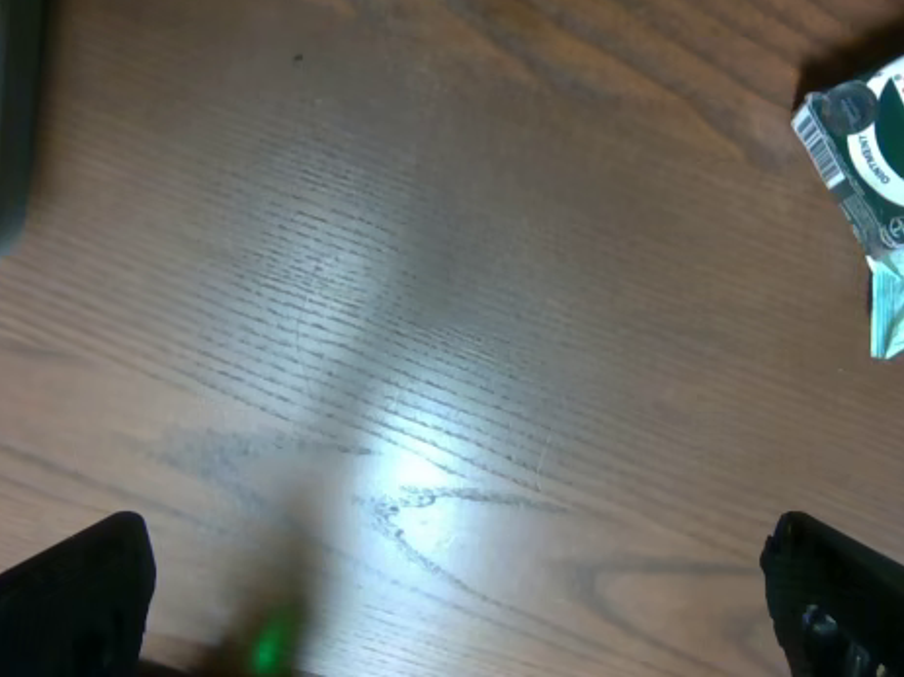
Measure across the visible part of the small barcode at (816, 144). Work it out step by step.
Actual size ≈ 2.9 cm
Edge pixels: (799, 113), (837, 181)
Size in the image = sqrt((837 - 799)^2 + (181 - 113)^2) = 78 px
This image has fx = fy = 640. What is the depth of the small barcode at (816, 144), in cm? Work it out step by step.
Depth = focal length * actual size / size in the image = 640 * 2.9 / 78 = 23.8 cm
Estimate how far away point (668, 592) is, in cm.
33.8
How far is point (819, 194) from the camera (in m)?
0.26
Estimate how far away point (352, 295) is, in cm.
27.8
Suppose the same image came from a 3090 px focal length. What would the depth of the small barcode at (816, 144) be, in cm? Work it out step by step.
Depth = focal length * actual size / size in the image = 3090 * 2.9 / 78 = 114.9 cm
